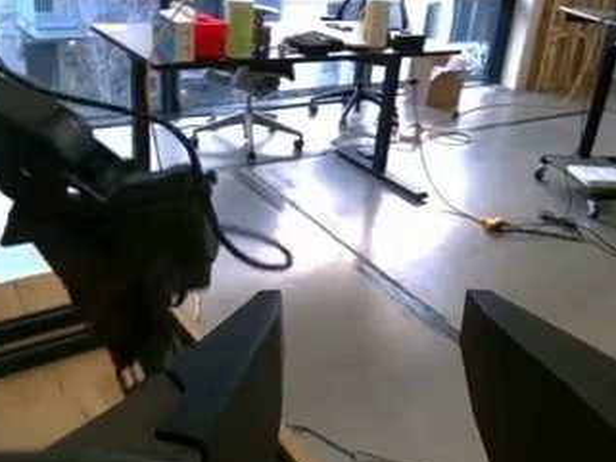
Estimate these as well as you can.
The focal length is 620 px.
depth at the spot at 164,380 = 7.1 centimeters
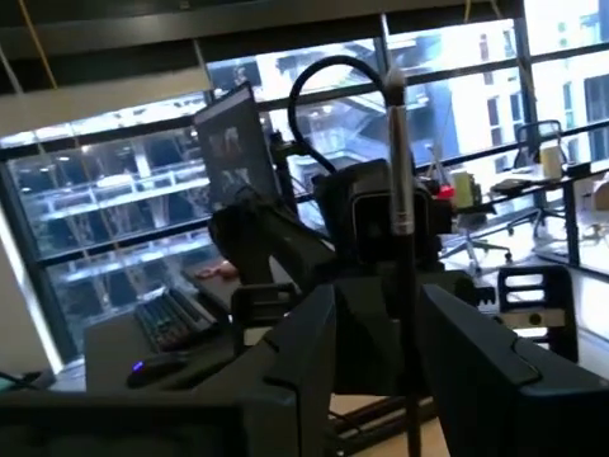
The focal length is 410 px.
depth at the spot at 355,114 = 378.0 centimeters
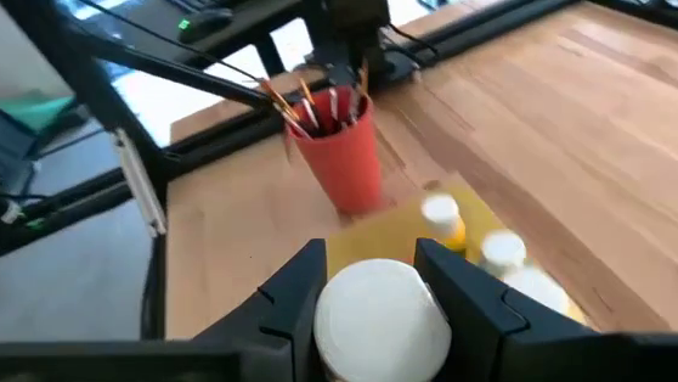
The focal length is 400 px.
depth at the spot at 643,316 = 29.8 centimeters
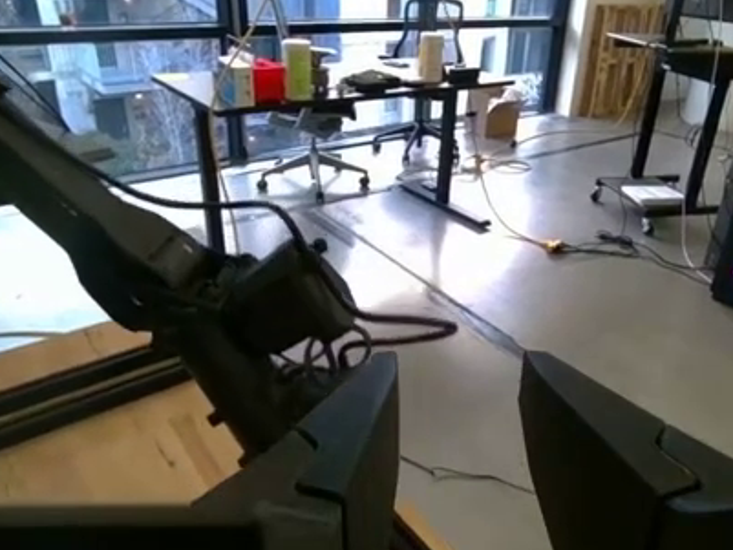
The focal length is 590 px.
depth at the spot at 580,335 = 230.7 centimeters
